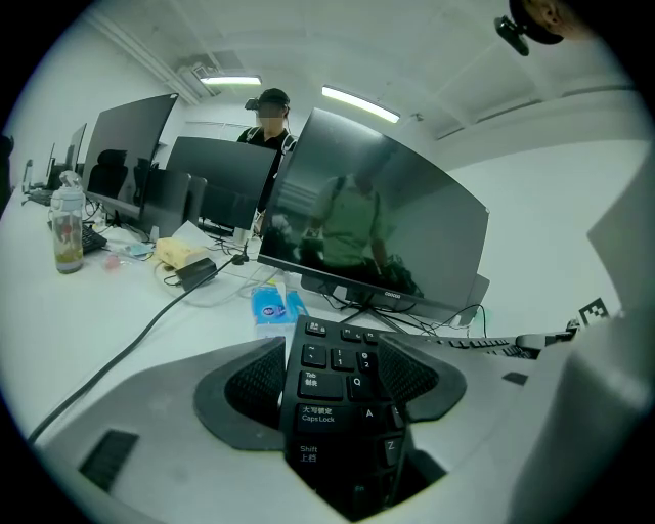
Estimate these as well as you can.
1. Work out how far pixel (325, 401) is from the camera's viewpoint. In m, please. No need to be exact. Reply in plain English.
Roughly 0.07m.
2. Estimate the camera's range to pixel (202, 192). In m, please. No need to be exact. Reply in plain English.
Roughly 0.39m from the viewpoint.
3. Guess how far pixel (293, 195) is from the lens. In m, please. No need to be exact. Reply in plain English.
It's about 0.28m away.
4. Check if pixel (367, 233) is closer to camera than pixel (385, 324).
yes
5. quick q: pixel (373, 323) farther from cam than pixel (269, 355)?
yes
6. What's the straight distance from pixel (373, 323) over to pixel (293, 195) in m? No need to be exact. Reply in plain English.
0.37m or so.
